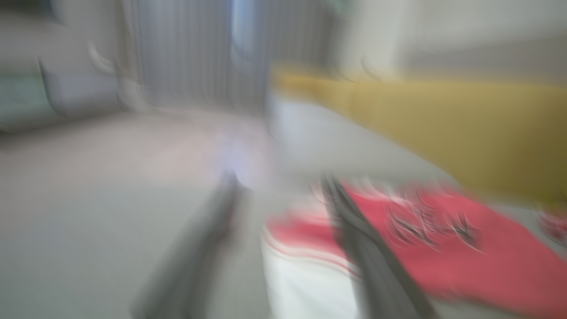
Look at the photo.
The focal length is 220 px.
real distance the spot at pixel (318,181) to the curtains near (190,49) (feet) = 11.5
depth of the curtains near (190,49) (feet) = 10.5
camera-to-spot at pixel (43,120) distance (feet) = 6.0
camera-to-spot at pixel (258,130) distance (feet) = 7.7
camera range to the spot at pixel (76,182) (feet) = 3.3
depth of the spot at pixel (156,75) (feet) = 10.8
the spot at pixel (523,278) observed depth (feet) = 0.8
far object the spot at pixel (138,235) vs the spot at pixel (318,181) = spot at pixel (318,181)
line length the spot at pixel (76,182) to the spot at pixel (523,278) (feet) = 5.0
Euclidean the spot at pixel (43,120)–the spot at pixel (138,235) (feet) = 8.5
